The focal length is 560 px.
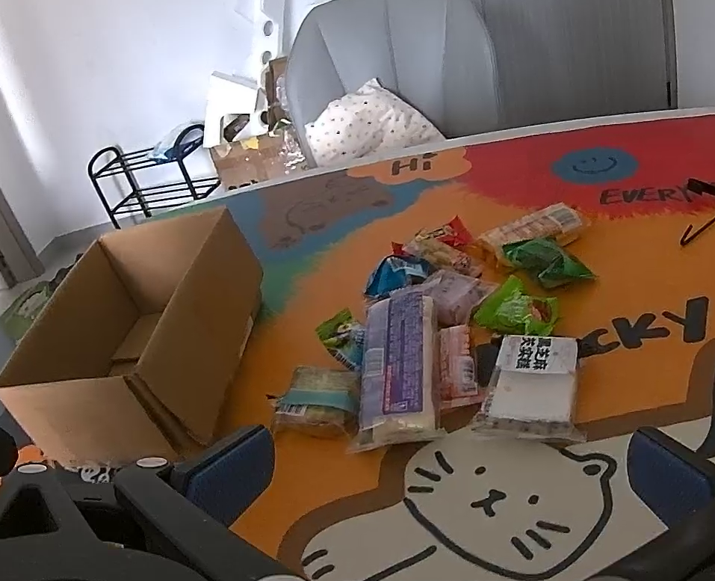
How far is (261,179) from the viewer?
2.102m

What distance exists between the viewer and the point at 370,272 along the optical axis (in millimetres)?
518

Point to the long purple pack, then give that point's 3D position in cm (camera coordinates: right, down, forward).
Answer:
(397, 360), at (2.6, 4.5, 36.2)

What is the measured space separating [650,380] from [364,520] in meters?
0.202

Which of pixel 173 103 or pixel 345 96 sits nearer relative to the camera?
pixel 345 96

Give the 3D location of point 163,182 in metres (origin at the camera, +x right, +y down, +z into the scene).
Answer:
(-0.953, -0.513, 2.563)

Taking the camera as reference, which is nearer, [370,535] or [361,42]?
[370,535]

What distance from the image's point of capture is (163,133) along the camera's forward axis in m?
2.421

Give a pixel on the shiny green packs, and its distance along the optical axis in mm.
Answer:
(517, 307), 382 mm

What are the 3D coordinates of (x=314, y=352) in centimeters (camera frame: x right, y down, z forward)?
(-3.6, 5.0, 45.1)

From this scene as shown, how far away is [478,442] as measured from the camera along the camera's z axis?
332mm

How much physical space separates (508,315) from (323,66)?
0.994 metres

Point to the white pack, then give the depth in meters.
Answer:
(536, 389), 0.319 meters

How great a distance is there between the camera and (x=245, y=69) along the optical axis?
6.916ft

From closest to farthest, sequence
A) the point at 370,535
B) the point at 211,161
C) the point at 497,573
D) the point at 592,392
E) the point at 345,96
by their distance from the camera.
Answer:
1. the point at 497,573
2. the point at 370,535
3. the point at 592,392
4. the point at 345,96
5. the point at 211,161

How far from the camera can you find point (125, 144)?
2.505 metres

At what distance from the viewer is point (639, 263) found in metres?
0.413

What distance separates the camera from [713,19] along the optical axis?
1307 mm

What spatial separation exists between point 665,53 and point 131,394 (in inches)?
86.70

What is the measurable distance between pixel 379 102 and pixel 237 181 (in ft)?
3.645

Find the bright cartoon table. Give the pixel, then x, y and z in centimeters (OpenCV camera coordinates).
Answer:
(655, 401), at (18.4, 7.0, 30.8)
